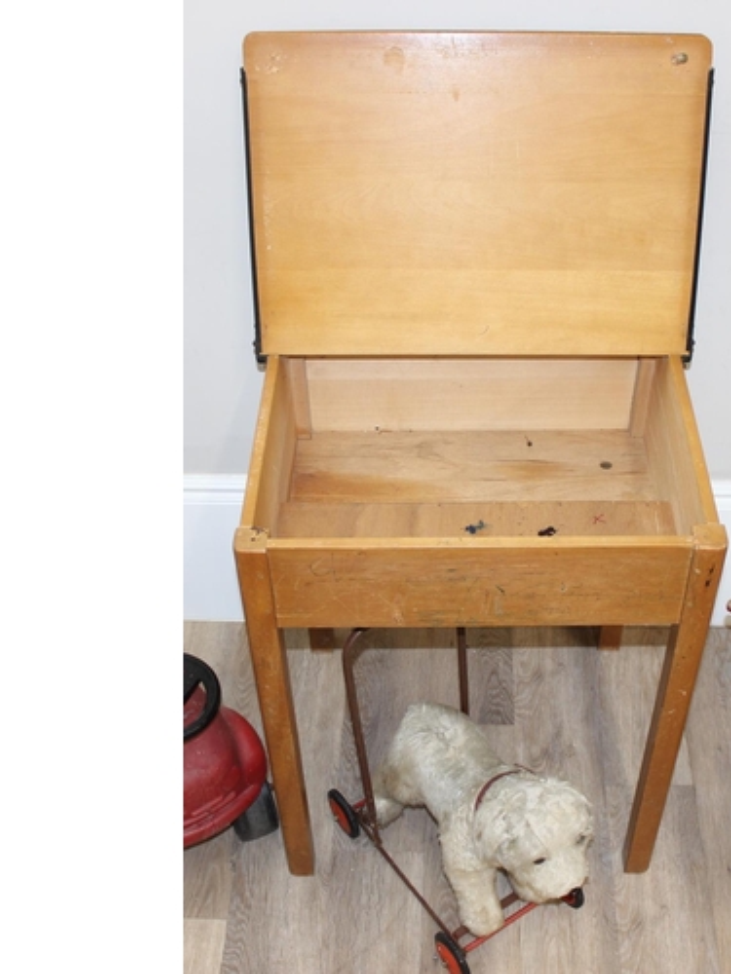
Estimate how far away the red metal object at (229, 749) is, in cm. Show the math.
Edges: (192, 654), (190, 847)
True span ≈ 23.9 cm
Apparent span = √((192 - 190)² + (847 - 654)²) = 193 px
Focal length ≈ 1140 px
Depth = focal length × true span / apparent span = 1140 × 23.9 / 193 = 141.2 cm
